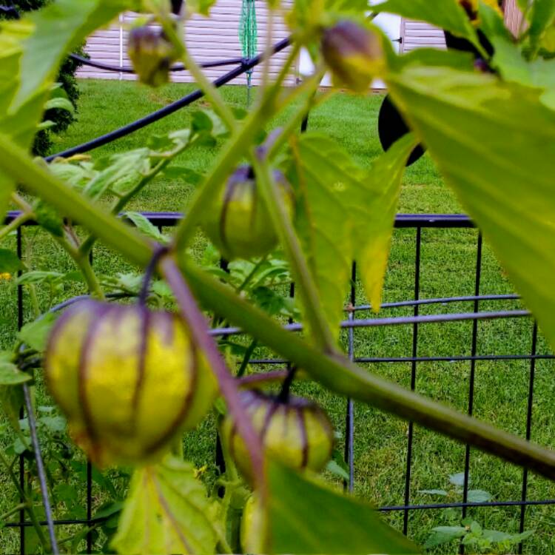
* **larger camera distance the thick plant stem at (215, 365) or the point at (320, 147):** the point at (320, 147)
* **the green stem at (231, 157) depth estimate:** 11.5 inches
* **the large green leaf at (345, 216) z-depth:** 16.1 inches
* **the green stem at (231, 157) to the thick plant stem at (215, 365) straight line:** 1.9 inches
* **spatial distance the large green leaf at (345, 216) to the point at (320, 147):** 0.9 inches
